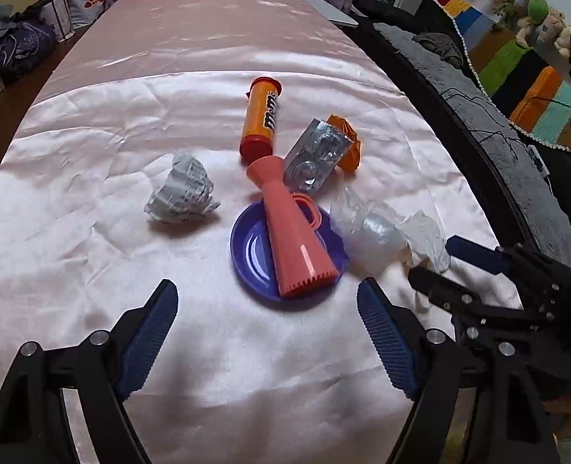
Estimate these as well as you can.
The point at (442, 97) — depth (inches)? Answer: Roughly 33.6 inches.
Please report the distance between the lens and the point at (298, 209). Give it in inches. Answer: Roughly 6.9 inches from the viewpoint.
The point at (276, 424) vs the point at (243, 118): is the first one nearer the camera? Answer: Yes.
Give me the direct distance from the point at (243, 118) to the point at (102, 290). Give it in inches. Answer: They're about 7.8 inches apart.
Not the pixel distance, the real one: how far is the point at (276, 424) from the point at (204, 54) (inches)? Answer: About 15.8 inches apart.
Length of the straight line joining the point at (442, 97) and the point at (54, 273) (inches)? Answer: Approximately 47.2 inches.
